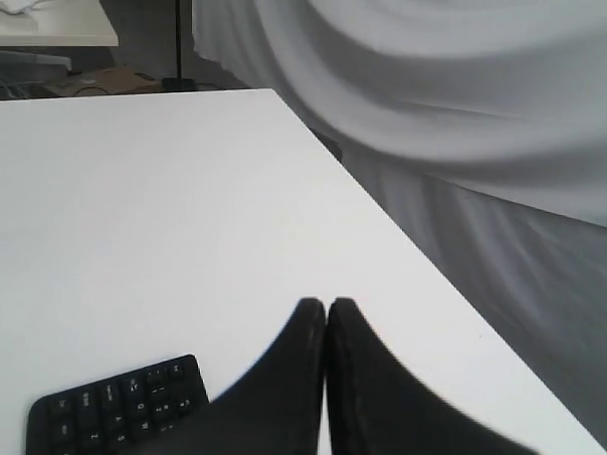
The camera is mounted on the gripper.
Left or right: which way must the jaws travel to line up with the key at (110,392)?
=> left
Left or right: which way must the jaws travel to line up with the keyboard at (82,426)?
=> left
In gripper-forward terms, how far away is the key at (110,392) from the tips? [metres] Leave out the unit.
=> 0.26
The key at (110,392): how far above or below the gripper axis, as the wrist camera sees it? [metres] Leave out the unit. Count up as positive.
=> -0.22
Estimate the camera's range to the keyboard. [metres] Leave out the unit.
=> 0.41
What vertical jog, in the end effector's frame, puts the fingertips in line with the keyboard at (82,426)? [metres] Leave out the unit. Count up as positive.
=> -0.23
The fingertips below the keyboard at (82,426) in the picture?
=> no
